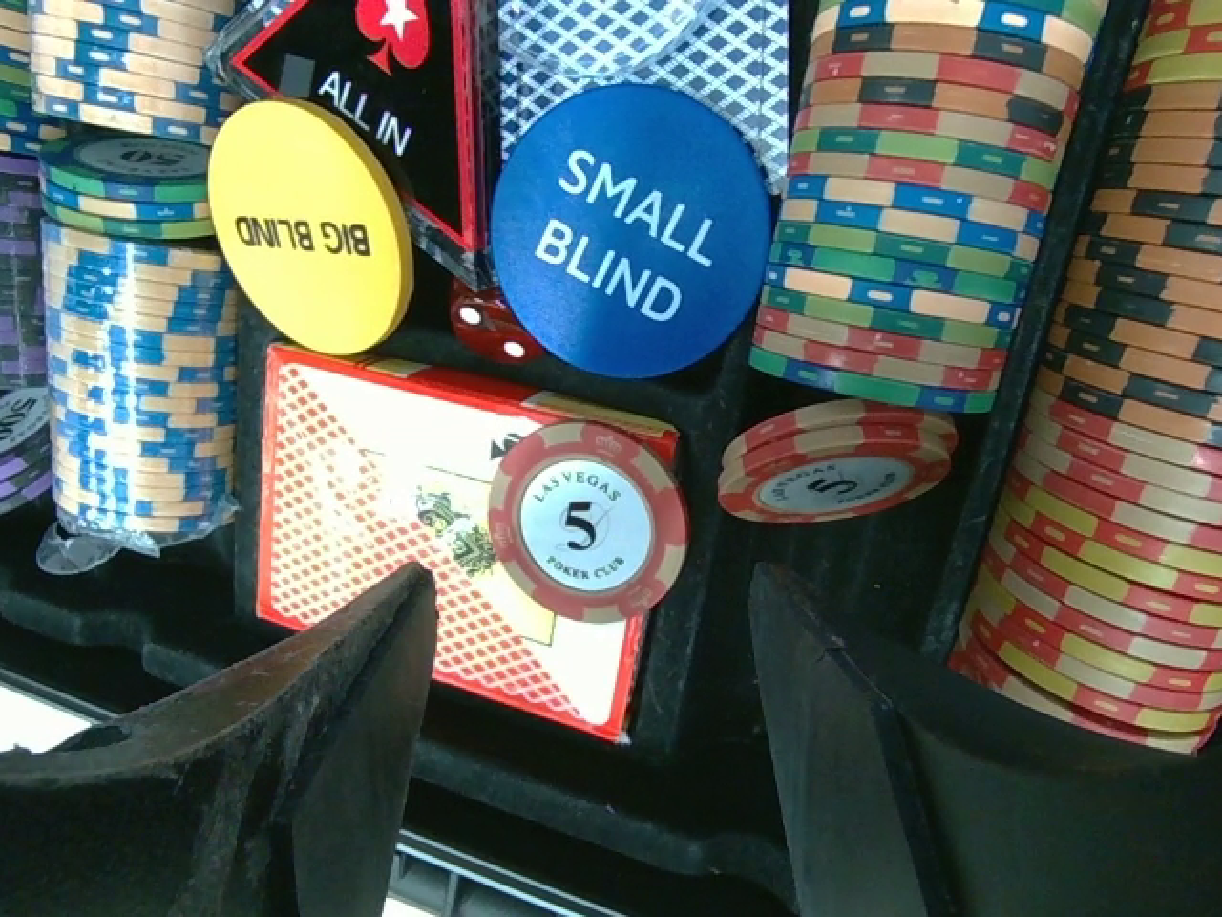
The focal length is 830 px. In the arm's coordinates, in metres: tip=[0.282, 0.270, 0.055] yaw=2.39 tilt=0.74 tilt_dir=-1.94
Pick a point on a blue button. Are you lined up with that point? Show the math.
Blue button: pixel (632, 201)
Going straight down, the gripper lands at: (612, 563)
Gap right in the image ~ 0.005 m
Gap up in the image ~ 0.065 m
Image right, in the arm's axes = (cos(yaw), sin(yaw)) = (cos(2.39), sin(2.39)) = (-0.731, 0.683)
Image up, in the arm's axes = (-sin(yaw), cos(yaw)) = (-0.683, -0.731)
Move = gap right * image right + gap up * image up = 0.005 * (-0.731, 0.683) + 0.065 * (-0.683, -0.731) = (-0.048, -0.044) m
New position = tip + move = (0.282, 0.270) + (-0.048, -0.044) = (0.234, 0.226) m
Distance to move = sqrt((-0.048)**2 + (-0.044)**2) = 0.065 m
Lined up (within 0.02 m)? 0.065 >= 0.02, so no
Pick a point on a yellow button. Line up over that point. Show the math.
Yellow button: pixel (306, 209)
Going straight down, the gripper lands at: (612, 563)
Gap right in the image ~ -0.057 m
Gap up in the image ~ 0.065 m
Image right, in the arm's axes = (cos(yaw), sin(yaw)) = (cos(2.39), sin(2.39)) = (-0.731, 0.683)
Image up, in the arm's axes = (-sin(yaw), cos(yaw)) = (-0.683, -0.731)
Move = gap right * image right + gap up * image up = -0.057 * (-0.731, 0.683) + 0.065 * (-0.683, -0.731) = (-0.003, -0.086) m
New position = tip + move = (0.282, 0.270) + (-0.003, -0.086) = (0.279, 0.184) m
Distance to move = sqrt((-0.003)**2 + (-0.086)**2) = 0.086 m
Lined up before the move (within 0.02 m)? 0.086 >= 0.02, so no
